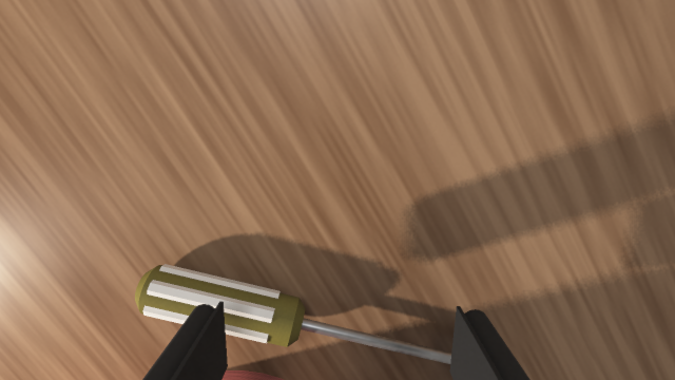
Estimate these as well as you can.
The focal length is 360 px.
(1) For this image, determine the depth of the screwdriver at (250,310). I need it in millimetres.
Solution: Estimated at 116 mm.
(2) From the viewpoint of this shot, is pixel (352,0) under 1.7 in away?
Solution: No
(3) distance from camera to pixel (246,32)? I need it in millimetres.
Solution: The camera is 111 mm from pixel (246,32).
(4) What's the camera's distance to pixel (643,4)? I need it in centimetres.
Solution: Estimated at 10.7 cm.
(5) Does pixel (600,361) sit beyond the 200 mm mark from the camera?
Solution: No
